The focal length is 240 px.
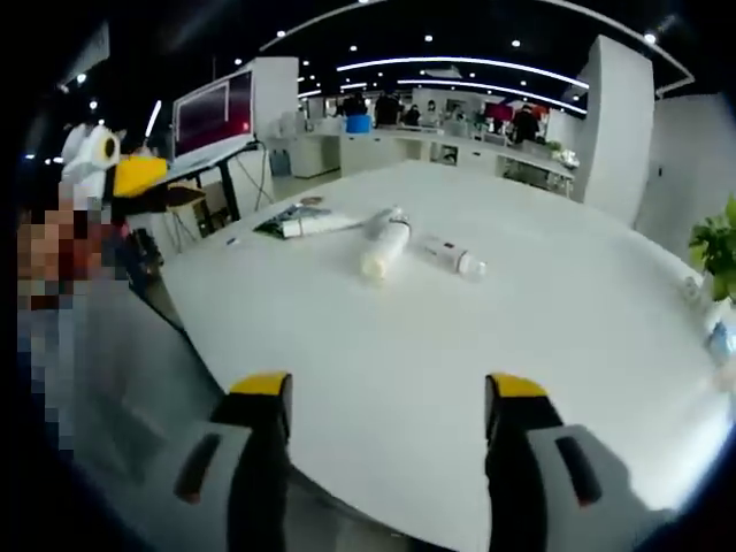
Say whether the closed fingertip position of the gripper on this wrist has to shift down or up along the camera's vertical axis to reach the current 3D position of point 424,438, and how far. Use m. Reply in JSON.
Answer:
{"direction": "down", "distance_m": 0.090}

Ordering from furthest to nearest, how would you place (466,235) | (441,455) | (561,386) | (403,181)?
(403,181) → (466,235) → (561,386) → (441,455)

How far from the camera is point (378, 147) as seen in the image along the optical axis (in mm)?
2652

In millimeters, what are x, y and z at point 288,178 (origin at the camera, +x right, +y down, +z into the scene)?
(-1656, -1560, 3684)

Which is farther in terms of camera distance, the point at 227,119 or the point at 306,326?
the point at 227,119

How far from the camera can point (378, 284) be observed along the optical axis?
33.7 centimetres

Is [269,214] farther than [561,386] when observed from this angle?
Yes

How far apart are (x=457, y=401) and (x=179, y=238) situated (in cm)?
191.6

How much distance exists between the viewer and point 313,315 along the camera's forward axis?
0.286 meters

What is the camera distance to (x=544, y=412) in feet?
0.209

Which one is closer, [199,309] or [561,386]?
[561,386]

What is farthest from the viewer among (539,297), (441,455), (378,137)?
(378,137)

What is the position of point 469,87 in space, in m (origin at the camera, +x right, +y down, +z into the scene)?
(1.990, -4.271, 4.198)

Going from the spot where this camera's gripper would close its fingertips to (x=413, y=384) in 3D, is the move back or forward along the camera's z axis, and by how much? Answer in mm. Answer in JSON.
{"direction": "forward", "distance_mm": 86}

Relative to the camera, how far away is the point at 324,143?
3494mm

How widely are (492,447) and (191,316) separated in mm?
382

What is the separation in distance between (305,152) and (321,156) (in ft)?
1.089

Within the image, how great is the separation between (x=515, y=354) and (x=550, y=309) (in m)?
0.114

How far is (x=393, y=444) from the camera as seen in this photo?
0.164 meters

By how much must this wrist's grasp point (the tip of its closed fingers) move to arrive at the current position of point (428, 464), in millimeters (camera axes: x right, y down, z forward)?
(24, 104, 20)

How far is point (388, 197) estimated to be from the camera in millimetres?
641

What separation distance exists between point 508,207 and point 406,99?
18.389ft

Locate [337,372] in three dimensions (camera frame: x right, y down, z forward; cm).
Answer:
(-4.8, 10.3, 22.4)

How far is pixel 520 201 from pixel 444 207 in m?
0.319

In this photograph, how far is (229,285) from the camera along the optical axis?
32.5cm

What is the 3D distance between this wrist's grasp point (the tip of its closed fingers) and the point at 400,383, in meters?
0.103

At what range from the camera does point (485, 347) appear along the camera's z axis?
24.6 cm
